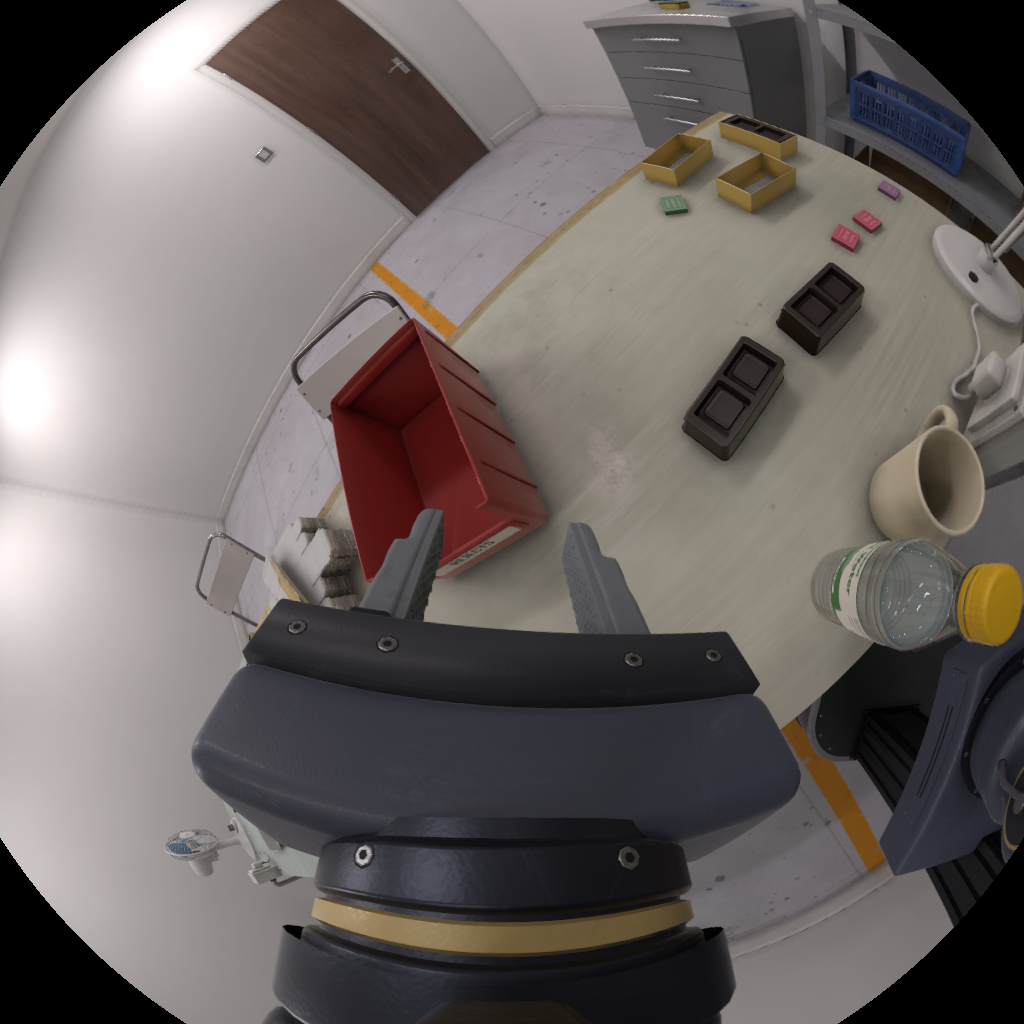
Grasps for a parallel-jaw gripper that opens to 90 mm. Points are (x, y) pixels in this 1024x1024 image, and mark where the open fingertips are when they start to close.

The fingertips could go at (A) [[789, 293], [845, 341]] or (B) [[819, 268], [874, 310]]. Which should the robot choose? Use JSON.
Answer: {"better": "A", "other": "off_balance"}

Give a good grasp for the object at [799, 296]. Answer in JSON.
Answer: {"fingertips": [[802, 280], [851, 337]]}

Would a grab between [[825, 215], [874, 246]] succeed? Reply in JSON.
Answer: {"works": false, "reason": "misses"}

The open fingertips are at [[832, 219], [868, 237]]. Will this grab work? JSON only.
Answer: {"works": false, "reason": "misses"}

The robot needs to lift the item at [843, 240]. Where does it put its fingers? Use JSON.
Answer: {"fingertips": [[827, 229], [863, 249]]}

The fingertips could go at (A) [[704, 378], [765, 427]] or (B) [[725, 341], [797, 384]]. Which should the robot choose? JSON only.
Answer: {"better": "A", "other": "off_balance"}

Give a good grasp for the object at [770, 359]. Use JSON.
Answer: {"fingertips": [[704, 379], [766, 423]]}

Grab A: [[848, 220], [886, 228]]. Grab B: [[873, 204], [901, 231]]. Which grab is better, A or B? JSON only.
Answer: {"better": "A", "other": "misses"}

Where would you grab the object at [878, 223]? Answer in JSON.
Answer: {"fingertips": [[852, 210], [881, 238]]}

